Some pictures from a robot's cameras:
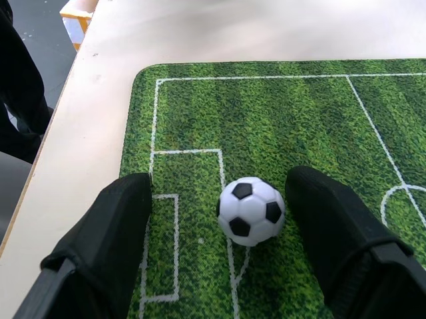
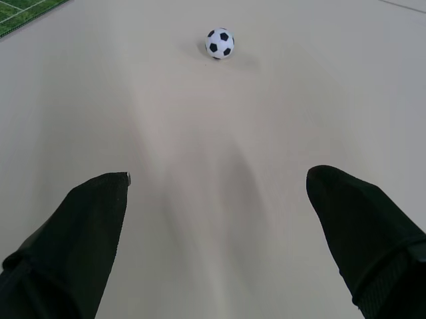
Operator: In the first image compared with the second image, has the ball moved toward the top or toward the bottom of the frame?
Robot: toward the bottom
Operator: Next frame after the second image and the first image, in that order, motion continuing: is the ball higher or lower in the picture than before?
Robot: lower
